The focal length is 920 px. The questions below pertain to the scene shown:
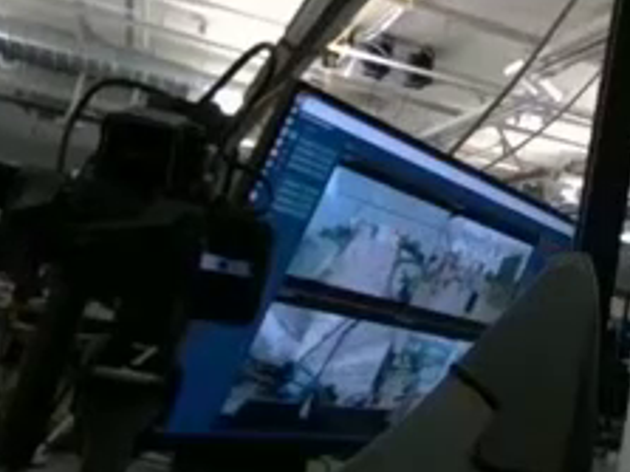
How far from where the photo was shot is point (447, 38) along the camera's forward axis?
3.463 m

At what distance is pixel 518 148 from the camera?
319.9 cm

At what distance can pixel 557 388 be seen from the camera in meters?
0.071

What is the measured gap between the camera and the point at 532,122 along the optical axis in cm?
339.5

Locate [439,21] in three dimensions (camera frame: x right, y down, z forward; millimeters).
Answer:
(461, -805, 3385)

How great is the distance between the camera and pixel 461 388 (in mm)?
73

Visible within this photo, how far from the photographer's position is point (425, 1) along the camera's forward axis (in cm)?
317.2

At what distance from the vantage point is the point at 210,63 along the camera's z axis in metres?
4.090

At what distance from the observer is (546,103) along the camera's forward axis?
3282 millimetres

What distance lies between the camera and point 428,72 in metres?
3.650

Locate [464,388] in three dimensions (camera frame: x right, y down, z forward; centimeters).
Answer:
(1.2, 1.2, 7.3)
